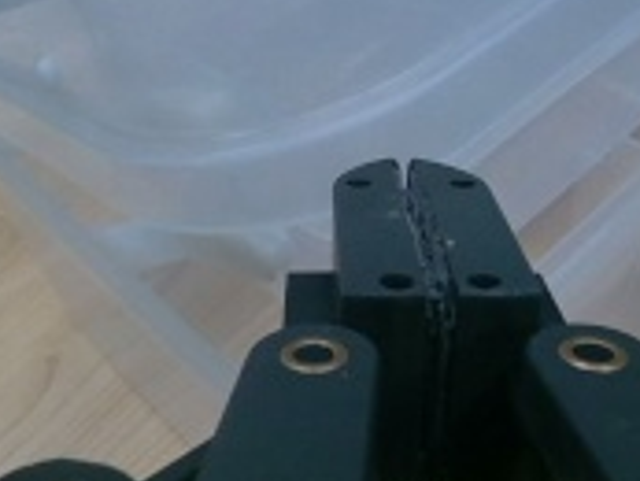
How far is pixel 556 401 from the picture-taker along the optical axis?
7.0 centimetres

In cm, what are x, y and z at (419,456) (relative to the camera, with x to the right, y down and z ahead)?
(1.1, 2.4, 8.9)

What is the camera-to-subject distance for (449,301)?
0.281 ft

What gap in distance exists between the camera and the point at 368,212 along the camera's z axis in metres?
0.10

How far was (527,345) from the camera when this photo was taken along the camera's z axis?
0.260ft

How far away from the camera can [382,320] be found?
85 mm

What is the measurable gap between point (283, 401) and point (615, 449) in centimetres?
2.8

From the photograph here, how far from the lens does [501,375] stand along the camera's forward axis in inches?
3.37

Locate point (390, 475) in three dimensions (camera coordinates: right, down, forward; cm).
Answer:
(0.8, 2.6, 8.9)

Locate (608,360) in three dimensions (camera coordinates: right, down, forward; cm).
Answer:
(2.8, 1.2, 7.8)

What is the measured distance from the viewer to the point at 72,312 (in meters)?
0.28

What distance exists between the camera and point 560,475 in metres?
0.07

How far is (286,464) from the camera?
6.3 centimetres
